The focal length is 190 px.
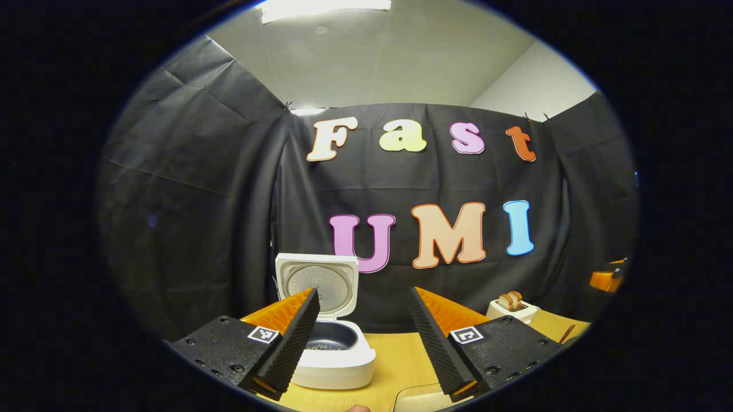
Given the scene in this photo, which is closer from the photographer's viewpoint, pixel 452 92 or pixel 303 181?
pixel 303 181

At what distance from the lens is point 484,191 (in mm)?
678

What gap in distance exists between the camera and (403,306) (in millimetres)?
682

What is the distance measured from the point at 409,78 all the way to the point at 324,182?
5.134ft

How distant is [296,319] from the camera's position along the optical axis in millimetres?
92

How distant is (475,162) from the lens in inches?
27.93

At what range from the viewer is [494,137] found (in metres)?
0.703

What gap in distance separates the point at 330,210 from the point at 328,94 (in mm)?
1632

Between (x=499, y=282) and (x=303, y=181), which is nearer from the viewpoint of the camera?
(x=499, y=282)

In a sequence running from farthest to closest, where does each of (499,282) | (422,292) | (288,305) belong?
(499,282)
(422,292)
(288,305)

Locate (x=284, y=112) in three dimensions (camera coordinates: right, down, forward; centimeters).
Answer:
(-52.4, -71.6, 94.4)

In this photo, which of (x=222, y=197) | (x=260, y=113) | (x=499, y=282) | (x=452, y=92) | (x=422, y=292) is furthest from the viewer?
(x=452, y=92)

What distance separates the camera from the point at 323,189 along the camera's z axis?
0.861 metres

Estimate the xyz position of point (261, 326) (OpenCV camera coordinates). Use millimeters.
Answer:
(-62, 79, 75)

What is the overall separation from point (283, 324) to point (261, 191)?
812 mm

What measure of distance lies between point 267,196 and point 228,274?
0.442 metres

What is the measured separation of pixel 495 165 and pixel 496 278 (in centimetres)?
59.1

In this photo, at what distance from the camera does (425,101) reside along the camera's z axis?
5.401 feet

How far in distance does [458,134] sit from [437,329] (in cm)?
93.2

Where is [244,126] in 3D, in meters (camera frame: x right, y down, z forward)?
(-0.533, -0.420, 0.600)

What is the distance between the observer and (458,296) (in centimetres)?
63.8

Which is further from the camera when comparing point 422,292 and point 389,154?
point 389,154

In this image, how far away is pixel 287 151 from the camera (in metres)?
0.915
